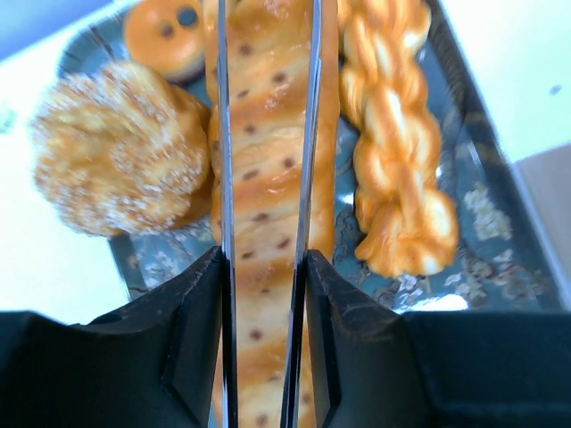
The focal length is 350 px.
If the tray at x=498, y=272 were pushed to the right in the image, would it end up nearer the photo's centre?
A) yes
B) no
B
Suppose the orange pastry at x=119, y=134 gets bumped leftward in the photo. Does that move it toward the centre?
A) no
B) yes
A
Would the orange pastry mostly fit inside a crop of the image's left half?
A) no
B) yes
B
